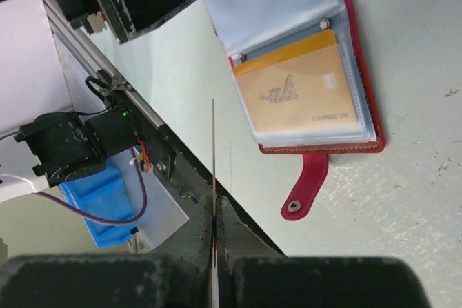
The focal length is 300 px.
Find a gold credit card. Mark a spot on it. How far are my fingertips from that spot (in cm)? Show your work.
Where the fingertips would meet: at (215, 200), depth ≈ 14.9 cm
Gold credit card: at (292, 80), depth ≈ 19.2 cm
Forward = object depth − fingertip depth = 19.2 − 14.9 = 4.3 cm
Right of the fingertips ≈ 5.0 cm
Down from the fingertips ≈ -7.3 cm
Total distance = √(forward² + right² + down²) = √(4.3² + 5.0² + (-7.3)²) = 9.8 cm
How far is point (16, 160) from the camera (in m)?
0.342
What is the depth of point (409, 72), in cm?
14.5
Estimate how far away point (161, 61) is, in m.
0.322
